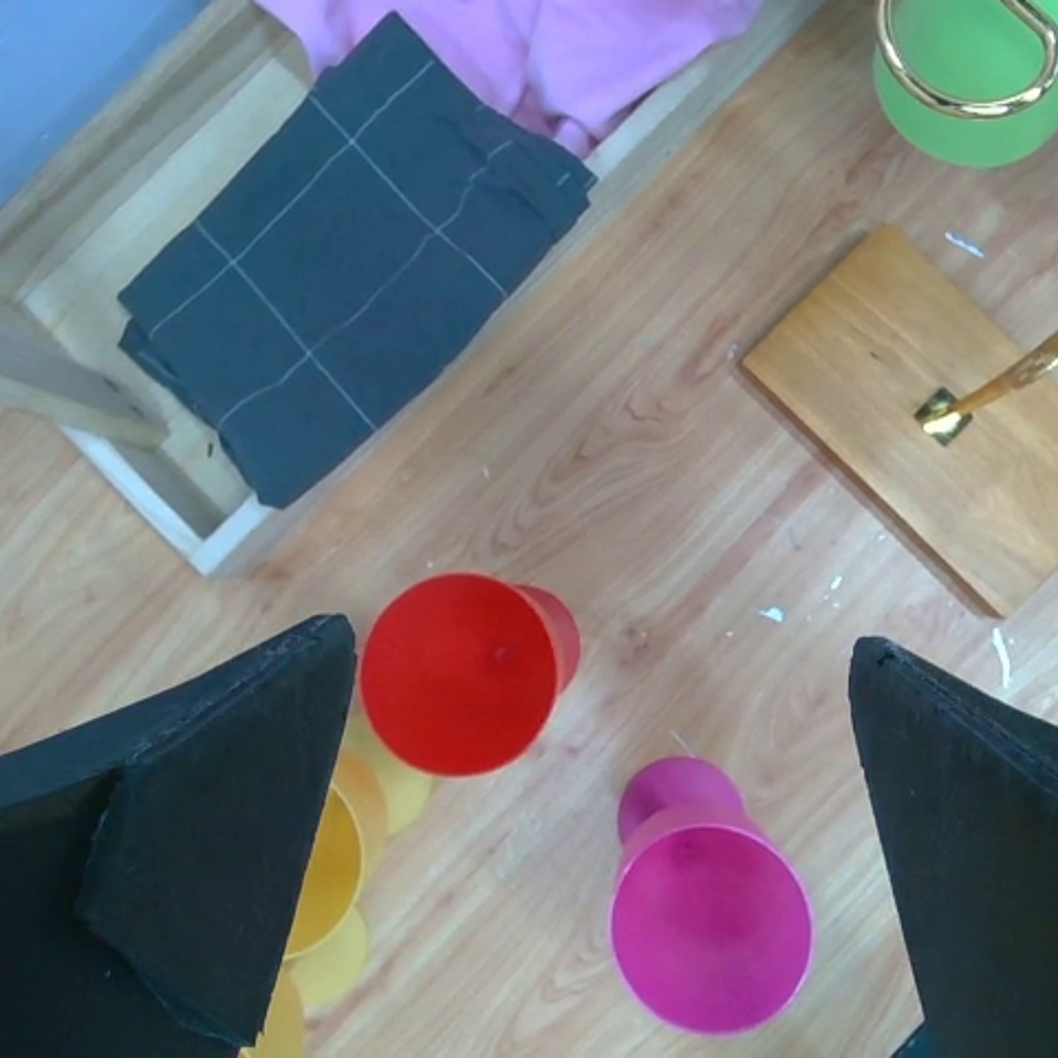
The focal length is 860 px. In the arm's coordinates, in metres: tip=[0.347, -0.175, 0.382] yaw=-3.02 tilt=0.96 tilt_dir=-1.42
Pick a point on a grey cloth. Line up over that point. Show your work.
Grey cloth: at (347, 265)
Going straight down, the gripper lands at: (627, 623)
Error right in the image ~ -0.159 m
Error up in the image ~ 0.197 m
Image right, in the arm's axes = (cos(yaw), sin(yaw)) = (cos(-3.02), sin(-3.02)) = (-0.993, -0.121)
Image up, in the arm's axes = (-sin(yaw), cos(yaw)) = (0.121, -0.993)
Move = error right * image right + error up * image up = -0.159 * (-0.993, -0.121) + 0.197 * (0.121, -0.993) = (0.182, -0.176) m
New position = tip + move = (0.347, -0.175) + (0.182, -0.176) = (0.529, -0.351) m
Length of the move = sqrt(0.182**2 + (-0.176)**2) = 0.253 m
Lined up before the move (within 0.02 m)? 0.253 >= 0.02, so no
